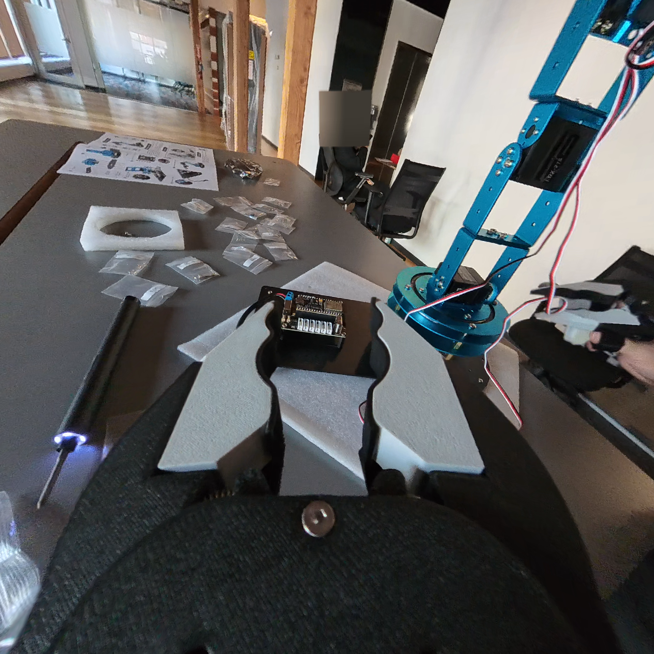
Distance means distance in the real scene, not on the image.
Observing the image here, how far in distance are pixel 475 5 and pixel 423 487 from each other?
367.0 cm

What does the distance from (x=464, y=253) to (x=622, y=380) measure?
192.9 cm

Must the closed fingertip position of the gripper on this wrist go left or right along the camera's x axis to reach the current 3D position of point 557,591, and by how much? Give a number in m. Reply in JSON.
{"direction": "right", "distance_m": 0.038}

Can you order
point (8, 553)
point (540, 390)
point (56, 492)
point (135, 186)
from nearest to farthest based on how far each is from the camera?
point (8, 553) < point (56, 492) < point (540, 390) < point (135, 186)

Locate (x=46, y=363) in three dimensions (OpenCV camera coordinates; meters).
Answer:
(-0.230, 0.030, 0.225)

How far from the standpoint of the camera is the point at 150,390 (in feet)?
0.74

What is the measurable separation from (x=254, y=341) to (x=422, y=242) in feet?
10.91

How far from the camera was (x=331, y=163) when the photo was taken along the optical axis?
10.181ft

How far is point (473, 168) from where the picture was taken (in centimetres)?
245.2

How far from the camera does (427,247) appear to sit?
302.7cm

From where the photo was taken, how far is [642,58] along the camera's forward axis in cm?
13.7

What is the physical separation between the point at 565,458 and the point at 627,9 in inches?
12.82

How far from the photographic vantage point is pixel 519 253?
243 millimetres

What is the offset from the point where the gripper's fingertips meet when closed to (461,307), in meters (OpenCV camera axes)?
(0.133, -0.005, 0.119)

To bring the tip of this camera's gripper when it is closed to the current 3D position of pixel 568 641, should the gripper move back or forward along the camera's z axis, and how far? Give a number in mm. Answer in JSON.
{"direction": "back", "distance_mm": 115}

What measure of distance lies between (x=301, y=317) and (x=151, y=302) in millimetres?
168

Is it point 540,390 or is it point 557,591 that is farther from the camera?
point 540,390

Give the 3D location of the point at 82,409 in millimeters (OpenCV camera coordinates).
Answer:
(-173, 58, 194)

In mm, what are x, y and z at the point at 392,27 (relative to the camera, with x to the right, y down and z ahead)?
(1012, -4645, 4259)

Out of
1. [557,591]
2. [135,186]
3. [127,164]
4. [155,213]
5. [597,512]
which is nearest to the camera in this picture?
[557,591]

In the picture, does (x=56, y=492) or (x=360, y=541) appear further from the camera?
(x=56, y=492)

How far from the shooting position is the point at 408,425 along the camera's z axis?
7.1 centimetres

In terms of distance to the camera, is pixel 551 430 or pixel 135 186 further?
pixel 135 186

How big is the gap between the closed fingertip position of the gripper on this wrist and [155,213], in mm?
435

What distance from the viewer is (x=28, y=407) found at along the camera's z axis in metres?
0.20

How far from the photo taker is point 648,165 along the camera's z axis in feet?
5.05

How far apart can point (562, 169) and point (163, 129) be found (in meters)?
6.64
